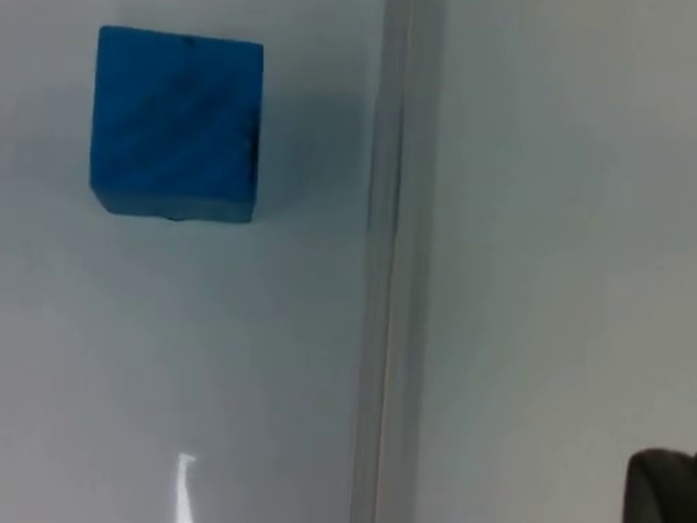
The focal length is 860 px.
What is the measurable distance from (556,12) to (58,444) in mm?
251

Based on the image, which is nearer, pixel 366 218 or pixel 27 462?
pixel 27 462

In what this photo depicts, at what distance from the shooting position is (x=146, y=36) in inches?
10.80

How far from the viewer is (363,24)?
336 millimetres

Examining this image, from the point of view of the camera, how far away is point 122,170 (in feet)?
0.869

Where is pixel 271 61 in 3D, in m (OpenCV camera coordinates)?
(-0.029, -0.076, 0.329)

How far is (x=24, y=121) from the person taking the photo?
313mm

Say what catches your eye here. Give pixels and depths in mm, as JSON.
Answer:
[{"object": "bare counter", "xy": [615, 197], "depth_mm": 341}]

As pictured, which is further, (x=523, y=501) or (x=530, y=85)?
(x=530, y=85)

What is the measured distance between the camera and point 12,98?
31.3 cm

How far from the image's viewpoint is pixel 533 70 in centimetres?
34.6

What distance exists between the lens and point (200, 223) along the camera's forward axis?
1.032 ft

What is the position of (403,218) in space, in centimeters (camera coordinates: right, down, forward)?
(2.1, -1.6, 32.6)

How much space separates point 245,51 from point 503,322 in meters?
0.137

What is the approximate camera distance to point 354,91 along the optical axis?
1.087 feet

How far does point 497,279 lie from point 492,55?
9.0 centimetres

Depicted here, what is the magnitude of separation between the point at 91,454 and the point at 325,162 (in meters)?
0.133

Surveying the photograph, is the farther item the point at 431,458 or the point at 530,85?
the point at 530,85
